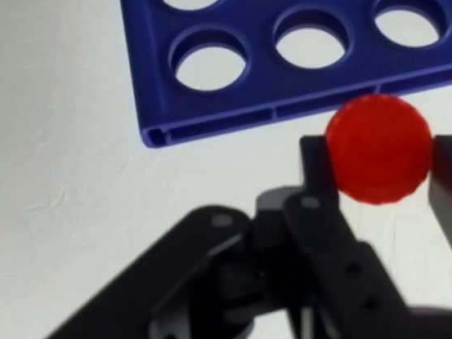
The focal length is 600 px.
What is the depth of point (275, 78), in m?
0.19
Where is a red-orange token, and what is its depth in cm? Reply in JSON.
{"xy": [379, 136], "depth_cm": 16.0}
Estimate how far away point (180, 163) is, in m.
0.36
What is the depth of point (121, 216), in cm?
33.5
